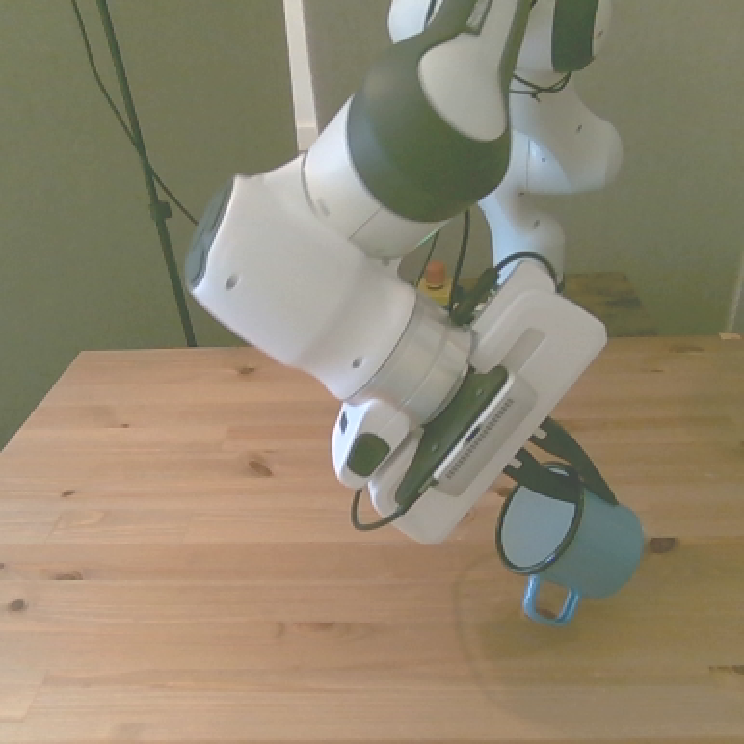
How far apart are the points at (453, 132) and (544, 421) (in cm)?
20.9
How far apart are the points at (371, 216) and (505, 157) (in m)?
0.087
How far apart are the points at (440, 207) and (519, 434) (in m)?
0.167
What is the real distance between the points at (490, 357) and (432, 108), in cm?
16.0
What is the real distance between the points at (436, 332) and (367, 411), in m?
0.066
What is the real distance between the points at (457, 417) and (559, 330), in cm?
8.8
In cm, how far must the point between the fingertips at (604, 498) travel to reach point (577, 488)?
3.4
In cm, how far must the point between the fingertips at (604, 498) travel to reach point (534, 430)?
9.2
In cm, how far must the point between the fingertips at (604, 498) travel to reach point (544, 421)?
9.3
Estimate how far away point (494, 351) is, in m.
0.496
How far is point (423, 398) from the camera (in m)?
0.472
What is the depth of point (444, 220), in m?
0.469
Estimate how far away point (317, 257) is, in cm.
43.8
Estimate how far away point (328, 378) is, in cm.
47.5
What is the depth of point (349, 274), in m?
0.447
